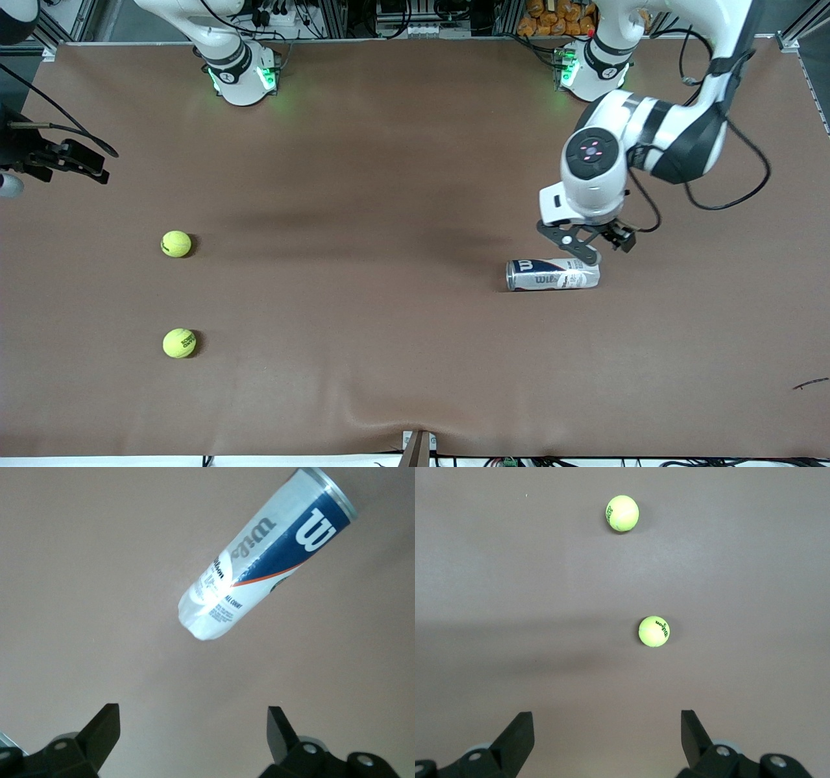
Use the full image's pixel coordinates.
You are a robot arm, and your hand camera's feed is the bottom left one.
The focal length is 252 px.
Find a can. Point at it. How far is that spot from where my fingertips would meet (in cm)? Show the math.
Where the fingertips would meet: pixel (193, 720), depth: about 16.4 cm
Can: pixel (266, 557), depth: about 24.6 cm
Ahead = object depth - fingertip depth = 24.6 - 16.4 = 8.2 cm
Right of the fingertips: about 6.6 cm
Down from the fingertips: about -12.9 cm
Distance = sqrt(ahead^2 + right^2 + down^2) = sqrt(8.2^2 + 6.6^2 + (-12.9)^2) = 16.6 cm
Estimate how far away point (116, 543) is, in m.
0.370
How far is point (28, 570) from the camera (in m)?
0.440
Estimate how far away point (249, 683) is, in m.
0.402
